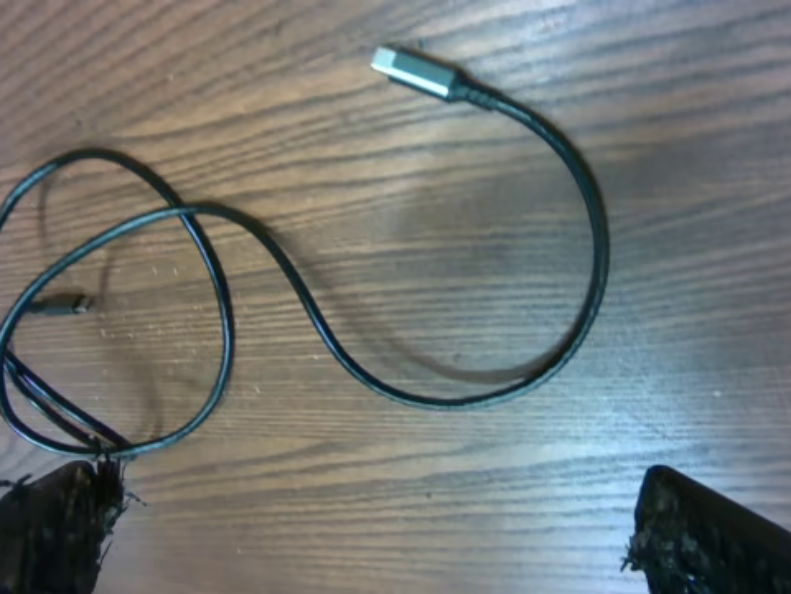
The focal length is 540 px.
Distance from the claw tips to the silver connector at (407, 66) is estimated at 5.4 inches.
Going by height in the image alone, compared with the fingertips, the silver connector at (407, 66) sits higher.
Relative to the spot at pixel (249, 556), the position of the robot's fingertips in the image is higher.
